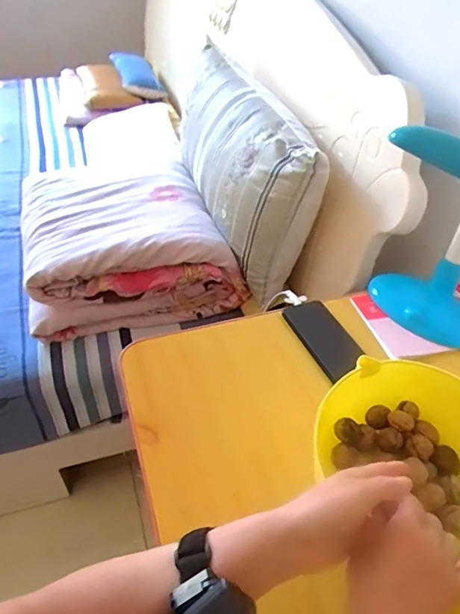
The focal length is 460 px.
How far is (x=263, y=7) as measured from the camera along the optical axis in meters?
1.327

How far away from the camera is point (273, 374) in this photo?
0.790m

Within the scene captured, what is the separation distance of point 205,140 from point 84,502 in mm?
985

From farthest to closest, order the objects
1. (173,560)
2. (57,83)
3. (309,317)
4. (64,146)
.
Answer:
(57,83), (64,146), (309,317), (173,560)

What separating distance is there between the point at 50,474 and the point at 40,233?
58.9 cm

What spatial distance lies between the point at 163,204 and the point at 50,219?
24.1 cm

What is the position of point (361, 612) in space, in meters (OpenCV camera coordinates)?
(0.094, 0.219, 0.330)

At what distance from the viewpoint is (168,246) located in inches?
34.80

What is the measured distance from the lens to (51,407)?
99.0 cm

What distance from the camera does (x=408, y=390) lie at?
1.849 ft

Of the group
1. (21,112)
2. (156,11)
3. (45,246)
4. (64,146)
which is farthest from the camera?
(156,11)

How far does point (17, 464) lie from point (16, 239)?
1.869 feet

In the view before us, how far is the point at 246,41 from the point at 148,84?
604mm

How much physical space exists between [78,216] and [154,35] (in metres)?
1.670

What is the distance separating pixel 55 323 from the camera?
0.939 metres

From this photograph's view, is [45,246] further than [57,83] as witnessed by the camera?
No

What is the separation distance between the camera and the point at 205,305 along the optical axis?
1037 millimetres

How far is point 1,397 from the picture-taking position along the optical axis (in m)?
0.929

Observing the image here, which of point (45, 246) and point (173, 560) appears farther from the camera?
point (45, 246)

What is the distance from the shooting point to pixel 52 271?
2.830 ft

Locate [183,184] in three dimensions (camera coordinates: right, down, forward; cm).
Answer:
(-11.2, -29.2, 109.8)

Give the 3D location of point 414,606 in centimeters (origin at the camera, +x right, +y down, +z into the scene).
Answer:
(13.4, 21.7, 33.3)
